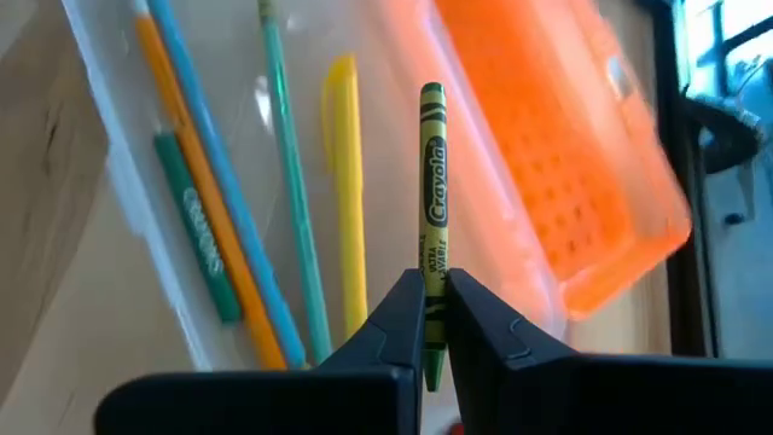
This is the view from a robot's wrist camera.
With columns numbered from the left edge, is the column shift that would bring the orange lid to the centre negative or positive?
negative
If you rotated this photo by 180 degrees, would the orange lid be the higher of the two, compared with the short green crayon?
no
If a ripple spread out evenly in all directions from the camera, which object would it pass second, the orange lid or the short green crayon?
the orange lid
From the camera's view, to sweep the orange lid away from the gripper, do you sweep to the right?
yes
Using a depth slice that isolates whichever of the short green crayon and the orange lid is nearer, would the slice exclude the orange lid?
yes
